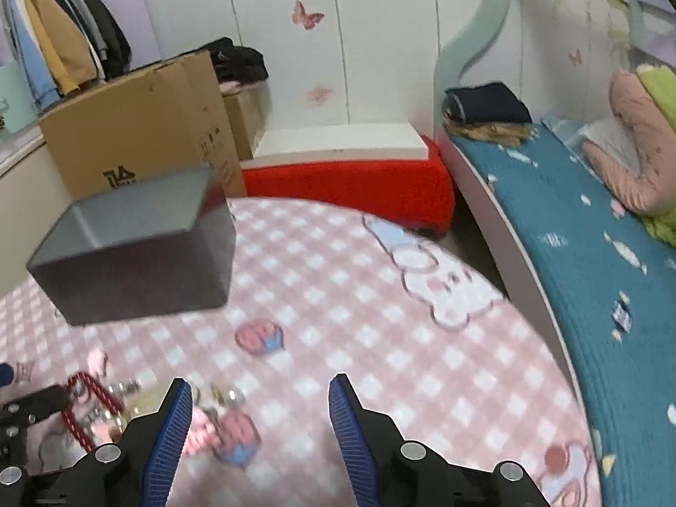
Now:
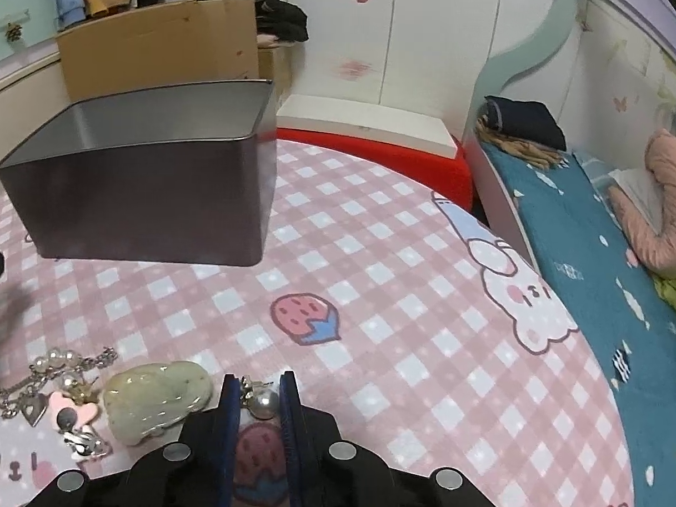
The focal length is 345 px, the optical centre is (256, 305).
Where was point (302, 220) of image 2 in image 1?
[255, 266]
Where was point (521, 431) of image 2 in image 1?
[439, 392]
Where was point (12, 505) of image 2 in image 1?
hidden
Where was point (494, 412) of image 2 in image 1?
[411, 380]
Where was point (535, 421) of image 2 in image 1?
[454, 382]
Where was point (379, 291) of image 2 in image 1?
[313, 308]
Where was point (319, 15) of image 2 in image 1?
[274, 51]
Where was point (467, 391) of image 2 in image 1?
[386, 368]
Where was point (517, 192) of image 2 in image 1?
[491, 177]
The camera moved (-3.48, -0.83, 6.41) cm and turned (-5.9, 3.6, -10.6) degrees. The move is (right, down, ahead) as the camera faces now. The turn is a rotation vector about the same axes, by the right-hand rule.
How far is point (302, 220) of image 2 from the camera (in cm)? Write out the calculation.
Same point in image 1: (255, 266)
Lens distortion: small
Without the rotation = (255, 266) rotated by (5.9, -3.6, 10.6) degrees = (244, 228)
Disparity in x = 244 - 302 = -58 px
Pixels from centre = 244 - 256 = -12 px
Depth = (focal length × move right - pixels from centre × move ahead) / disparity = (345 × (-3.48) - (-12) × 6.41) / (-58) = (-1200.6 - (-76.92)) / (-58) = -1123.68 / (-58) = 19.4 cm
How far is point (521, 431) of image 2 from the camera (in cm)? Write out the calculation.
Same point in image 1: (439, 392)
Lens distortion: too large to triangulate
Depth by eye ≈ 10.8 cm
